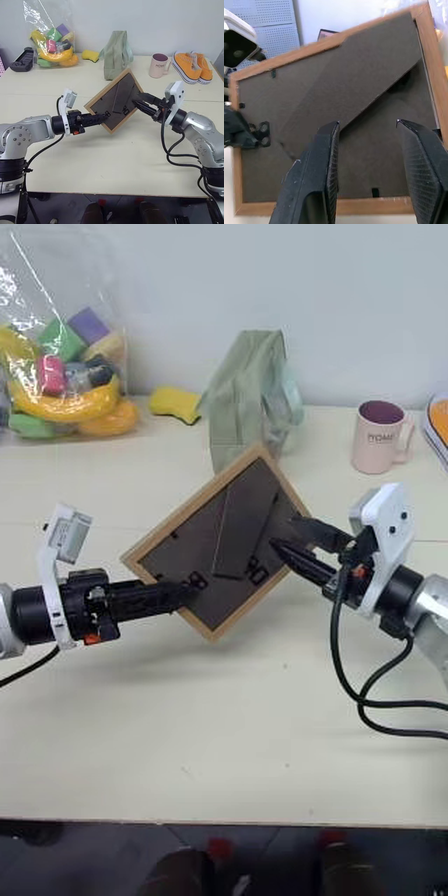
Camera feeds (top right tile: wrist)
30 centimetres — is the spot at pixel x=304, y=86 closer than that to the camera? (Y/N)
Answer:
Y
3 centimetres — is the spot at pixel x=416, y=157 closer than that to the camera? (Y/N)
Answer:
N
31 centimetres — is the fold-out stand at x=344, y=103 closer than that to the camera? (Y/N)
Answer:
Y
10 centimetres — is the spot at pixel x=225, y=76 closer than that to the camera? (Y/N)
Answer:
N
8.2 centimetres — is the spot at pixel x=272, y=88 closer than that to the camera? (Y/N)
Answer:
N
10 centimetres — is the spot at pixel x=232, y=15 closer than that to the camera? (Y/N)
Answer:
N
